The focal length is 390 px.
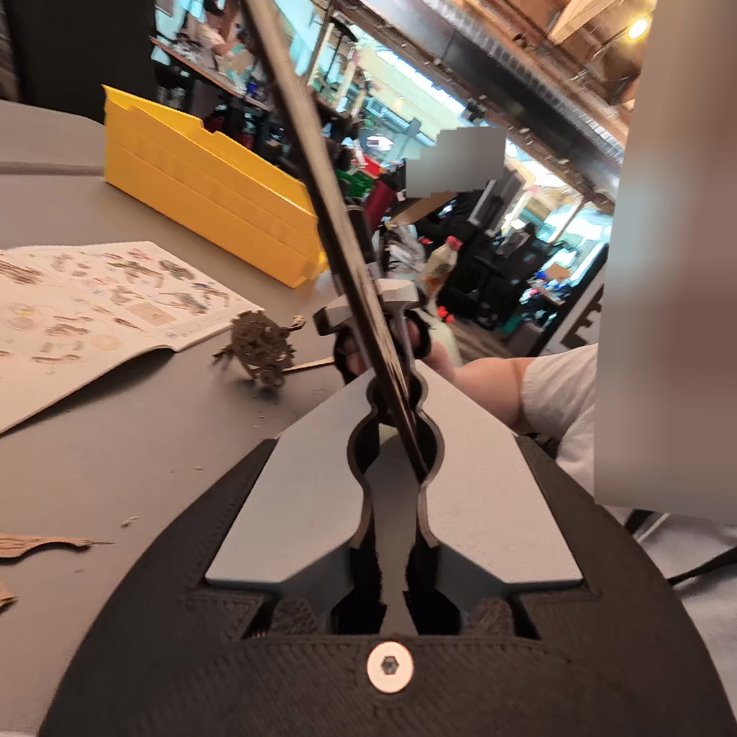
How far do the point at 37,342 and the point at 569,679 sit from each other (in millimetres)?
301

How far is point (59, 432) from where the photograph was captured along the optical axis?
21.8cm

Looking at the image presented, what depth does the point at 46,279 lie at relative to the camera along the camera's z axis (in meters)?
0.30

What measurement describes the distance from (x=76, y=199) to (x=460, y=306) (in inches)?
85.23

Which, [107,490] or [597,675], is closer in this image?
[597,675]

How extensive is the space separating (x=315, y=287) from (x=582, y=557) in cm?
59.7

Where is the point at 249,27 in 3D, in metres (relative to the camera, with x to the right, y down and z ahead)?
(-0.019, -0.055, 0.070)

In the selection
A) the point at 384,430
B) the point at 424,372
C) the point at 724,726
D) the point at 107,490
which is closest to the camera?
the point at 724,726

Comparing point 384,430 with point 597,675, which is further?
point 384,430

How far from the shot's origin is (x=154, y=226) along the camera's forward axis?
0.51 m

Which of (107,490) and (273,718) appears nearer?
(273,718)

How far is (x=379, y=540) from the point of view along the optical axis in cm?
25.6

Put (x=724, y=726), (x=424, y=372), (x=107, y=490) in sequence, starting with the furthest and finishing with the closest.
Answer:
(x=107, y=490)
(x=424, y=372)
(x=724, y=726)

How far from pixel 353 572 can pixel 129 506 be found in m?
0.18

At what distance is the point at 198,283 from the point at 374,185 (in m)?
0.66

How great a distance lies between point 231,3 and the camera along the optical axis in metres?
4.88

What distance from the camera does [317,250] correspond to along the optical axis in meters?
0.53

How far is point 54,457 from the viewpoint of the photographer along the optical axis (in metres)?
0.20

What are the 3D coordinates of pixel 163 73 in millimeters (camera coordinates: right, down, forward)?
(-1856, -2711, 4023)

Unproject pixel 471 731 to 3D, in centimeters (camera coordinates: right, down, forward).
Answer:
(1.2, 4.2, 4.0)

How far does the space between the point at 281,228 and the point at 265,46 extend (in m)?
0.48

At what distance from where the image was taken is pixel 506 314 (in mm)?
2873

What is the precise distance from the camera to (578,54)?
16.493 ft
